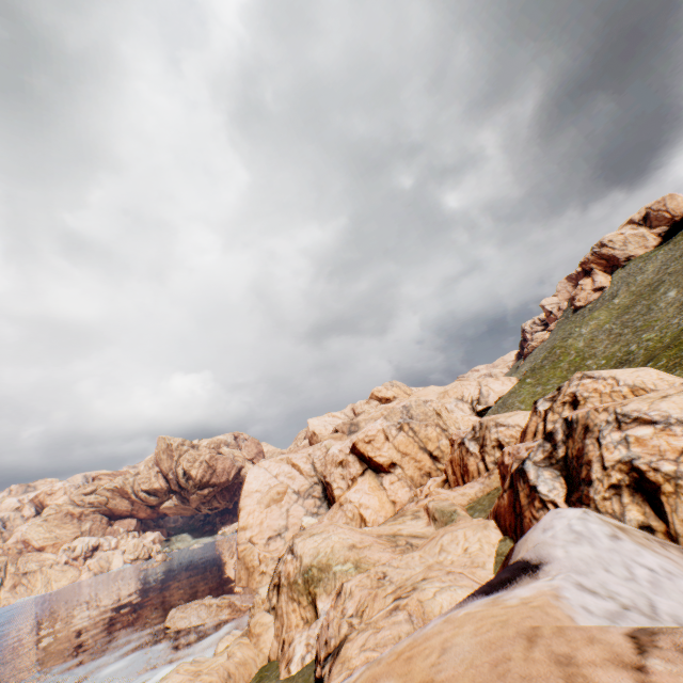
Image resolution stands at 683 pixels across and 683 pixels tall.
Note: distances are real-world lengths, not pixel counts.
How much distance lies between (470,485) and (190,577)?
69.6 m

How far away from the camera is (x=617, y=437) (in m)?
14.2

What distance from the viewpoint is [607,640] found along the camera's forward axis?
254 centimetres

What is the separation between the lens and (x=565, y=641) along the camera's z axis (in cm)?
263

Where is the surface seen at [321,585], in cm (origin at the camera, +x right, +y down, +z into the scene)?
(-140, 1726, 2417)

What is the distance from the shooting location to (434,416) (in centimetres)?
6819

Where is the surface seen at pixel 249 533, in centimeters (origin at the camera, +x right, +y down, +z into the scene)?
(-1735, 3601, 6419)

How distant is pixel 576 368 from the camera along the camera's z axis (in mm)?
64188

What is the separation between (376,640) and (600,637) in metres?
13.7

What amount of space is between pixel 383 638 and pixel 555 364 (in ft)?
236

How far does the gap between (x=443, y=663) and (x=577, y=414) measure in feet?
58.6

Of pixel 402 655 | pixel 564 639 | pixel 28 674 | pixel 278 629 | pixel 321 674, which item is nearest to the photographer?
pixel 564 639

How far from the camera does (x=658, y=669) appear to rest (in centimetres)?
216

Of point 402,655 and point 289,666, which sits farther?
point 289,666

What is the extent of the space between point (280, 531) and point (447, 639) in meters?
71.3

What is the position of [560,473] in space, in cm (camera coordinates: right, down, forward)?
(1105, 664, 1720)

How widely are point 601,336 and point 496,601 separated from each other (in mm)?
80797

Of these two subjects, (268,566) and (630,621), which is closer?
(630,621)

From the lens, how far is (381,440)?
65562mm

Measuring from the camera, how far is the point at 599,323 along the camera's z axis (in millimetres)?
72250

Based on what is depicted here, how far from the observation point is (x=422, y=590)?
14.7m

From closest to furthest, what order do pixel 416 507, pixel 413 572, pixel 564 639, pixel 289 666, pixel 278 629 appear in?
pixel 564 639 < pixel 413 572 < pixel 289 666 < pixel 278 629 < pixel 416 507

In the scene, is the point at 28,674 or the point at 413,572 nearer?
the point at 413,572
